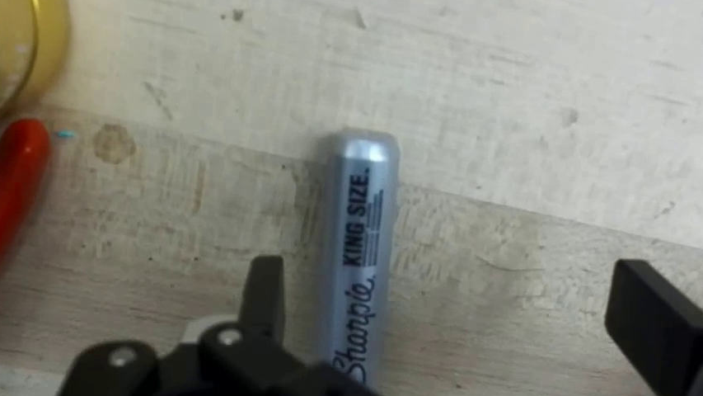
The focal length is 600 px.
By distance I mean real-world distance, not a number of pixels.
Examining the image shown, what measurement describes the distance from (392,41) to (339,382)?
11.3 cm

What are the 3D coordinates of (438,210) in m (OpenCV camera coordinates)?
(0.028, 0.004, 0.194)

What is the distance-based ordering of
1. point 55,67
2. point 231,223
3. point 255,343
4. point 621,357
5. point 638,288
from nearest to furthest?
point 255,343 → point 638,288 → point 55,67 → point 231,223 → point 621,357

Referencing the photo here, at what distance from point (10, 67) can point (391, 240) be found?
0.110 metres

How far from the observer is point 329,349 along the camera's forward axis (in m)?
0.186

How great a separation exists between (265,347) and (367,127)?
0.091 m

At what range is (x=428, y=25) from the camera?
17.7 cm

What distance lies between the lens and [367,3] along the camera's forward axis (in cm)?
17.4

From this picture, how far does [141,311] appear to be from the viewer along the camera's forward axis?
0.654ft

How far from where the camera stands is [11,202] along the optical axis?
173 millimetres

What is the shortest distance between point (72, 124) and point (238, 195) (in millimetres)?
53

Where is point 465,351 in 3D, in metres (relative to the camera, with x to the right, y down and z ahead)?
(0.040, 0.053, 0.210)

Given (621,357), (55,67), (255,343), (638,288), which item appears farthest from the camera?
(621,357)

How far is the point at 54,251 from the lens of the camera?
19.1cm

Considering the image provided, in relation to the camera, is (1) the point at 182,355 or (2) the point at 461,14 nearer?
(1) the point at 182,355

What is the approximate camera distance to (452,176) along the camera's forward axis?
0.626 feet

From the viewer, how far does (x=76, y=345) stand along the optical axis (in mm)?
202

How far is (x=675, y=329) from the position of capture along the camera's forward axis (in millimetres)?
130

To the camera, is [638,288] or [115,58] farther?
[115,58]

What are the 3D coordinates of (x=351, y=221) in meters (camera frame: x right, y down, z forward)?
(0.000, 0.007, 0.173)

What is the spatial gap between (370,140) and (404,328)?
7.2 cm

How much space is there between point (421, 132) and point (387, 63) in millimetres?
23
